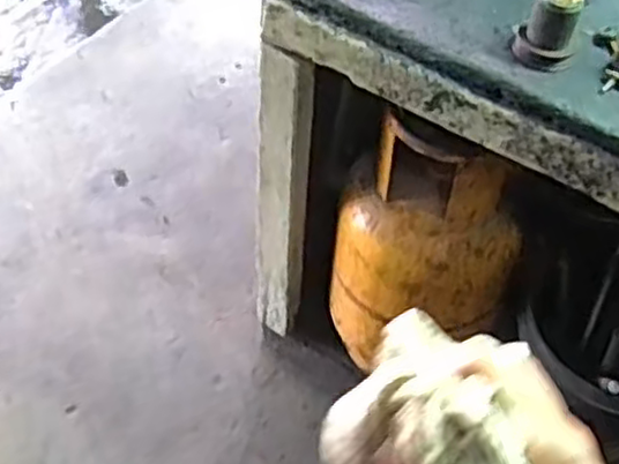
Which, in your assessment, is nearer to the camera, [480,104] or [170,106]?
[480,104]

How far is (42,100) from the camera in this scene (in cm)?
200.8

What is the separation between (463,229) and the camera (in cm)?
117.8

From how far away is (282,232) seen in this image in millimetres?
1312

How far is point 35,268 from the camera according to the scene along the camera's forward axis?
68.84 inches

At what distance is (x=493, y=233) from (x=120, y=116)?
3.642ft

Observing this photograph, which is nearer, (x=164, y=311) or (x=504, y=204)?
(x=504, y=204)

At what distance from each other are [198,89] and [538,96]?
1285 millimetres

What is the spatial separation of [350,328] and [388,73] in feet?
1.810

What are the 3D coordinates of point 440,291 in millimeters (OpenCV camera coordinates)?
(197, 87, 1205)

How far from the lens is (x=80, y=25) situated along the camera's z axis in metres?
2.581

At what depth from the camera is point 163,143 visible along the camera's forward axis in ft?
6.355

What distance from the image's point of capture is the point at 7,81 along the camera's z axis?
2.433 metres

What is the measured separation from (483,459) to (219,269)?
1472 mm

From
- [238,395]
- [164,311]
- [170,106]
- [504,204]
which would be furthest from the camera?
[170,106]

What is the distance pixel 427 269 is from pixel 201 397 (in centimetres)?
58.2

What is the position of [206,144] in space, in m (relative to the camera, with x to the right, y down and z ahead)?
(-0.241, -0.209, 1.942)

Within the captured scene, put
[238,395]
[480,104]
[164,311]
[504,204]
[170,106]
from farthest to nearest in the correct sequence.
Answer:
[170,106] → [164,311] → [238,395] → [504,204] → [480,104]

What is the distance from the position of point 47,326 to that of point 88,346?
98 millimetres

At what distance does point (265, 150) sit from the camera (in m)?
1.196

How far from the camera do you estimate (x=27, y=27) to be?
8.531 feet

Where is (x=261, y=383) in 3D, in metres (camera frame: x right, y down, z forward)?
(-0.086, 0.281, 1.552)
